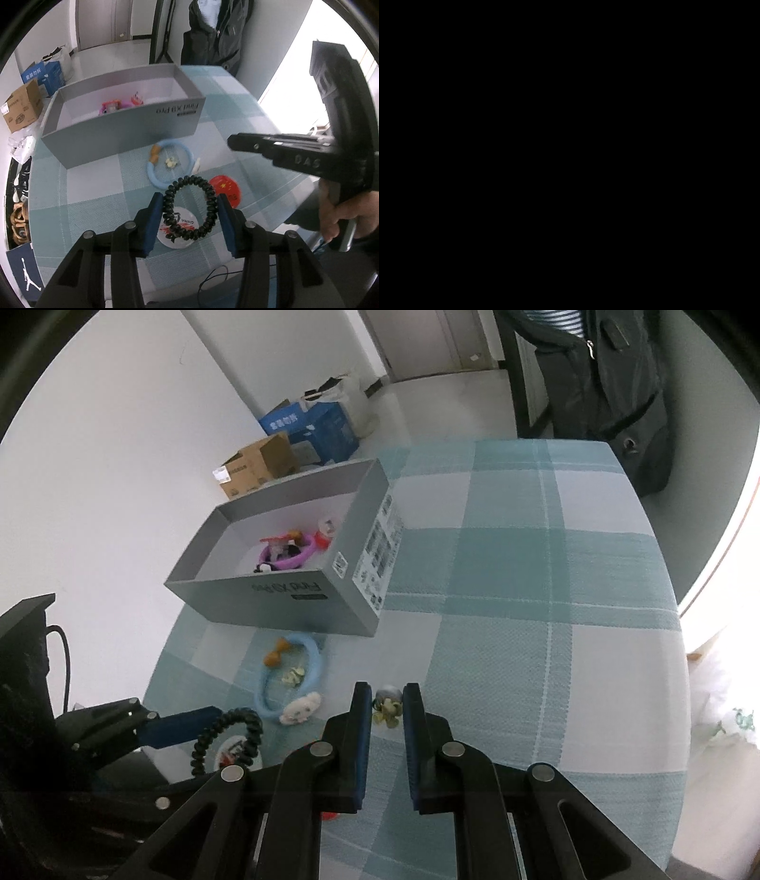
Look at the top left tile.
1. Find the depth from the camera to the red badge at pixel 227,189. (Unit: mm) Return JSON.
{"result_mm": 156}
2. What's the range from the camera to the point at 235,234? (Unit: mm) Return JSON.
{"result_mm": 71}
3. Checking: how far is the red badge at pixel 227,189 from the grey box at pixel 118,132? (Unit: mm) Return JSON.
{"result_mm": 131}
